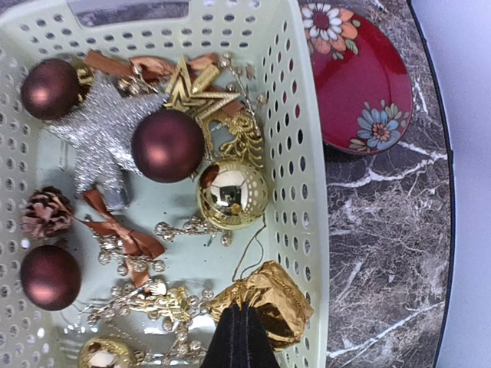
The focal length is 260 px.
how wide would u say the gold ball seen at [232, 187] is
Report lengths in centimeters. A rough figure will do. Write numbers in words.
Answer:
five centimetres
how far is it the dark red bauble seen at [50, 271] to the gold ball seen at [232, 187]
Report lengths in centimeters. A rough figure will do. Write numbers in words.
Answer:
fourteen centimetres
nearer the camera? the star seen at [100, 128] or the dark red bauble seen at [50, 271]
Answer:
the dark red bauble
